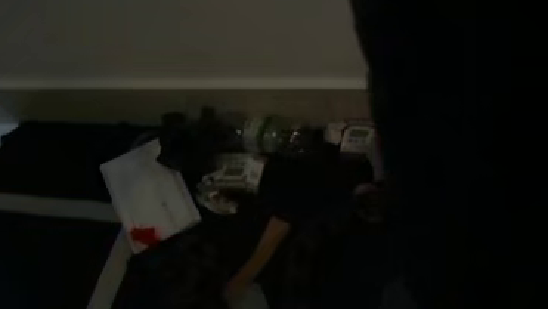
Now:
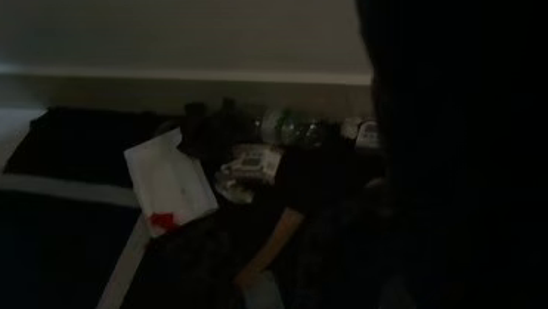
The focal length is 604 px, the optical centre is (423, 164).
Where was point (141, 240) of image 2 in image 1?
[122, 256]
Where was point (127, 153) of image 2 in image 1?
[104, 166]
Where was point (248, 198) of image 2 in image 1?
[232, 209]
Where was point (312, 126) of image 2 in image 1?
[295, 132]
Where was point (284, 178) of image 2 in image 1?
[268, 187]
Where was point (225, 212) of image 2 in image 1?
[208, 224]
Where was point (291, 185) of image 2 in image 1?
[276, 194]
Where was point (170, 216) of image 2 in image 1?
[151, 231]
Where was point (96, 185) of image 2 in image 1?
[73, 201]
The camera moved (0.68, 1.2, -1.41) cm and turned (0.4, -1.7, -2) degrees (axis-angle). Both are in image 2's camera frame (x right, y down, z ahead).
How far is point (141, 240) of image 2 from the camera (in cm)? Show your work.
Match in image 1: (122, 256)
Lens distortion: small
Without the rotation = (122, 256) rotated by (-0.4, 1.7, 2) degrees = (141, 249)
Disparity in y = 249 - 240 = 9 px, too small to triangulate
Depth by eye: about 85.2 cm
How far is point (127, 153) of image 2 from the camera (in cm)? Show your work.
Match in image 1: (104, 166)
Lens distortion: small
Without the rotation = (104, 166) rotated by (-0.4, 1.7, 2) degrees = (127, 159)
Disparity in y = 159 - 153 = 6 px, too small to triangulate
Depth by eye: about 93.4 cm
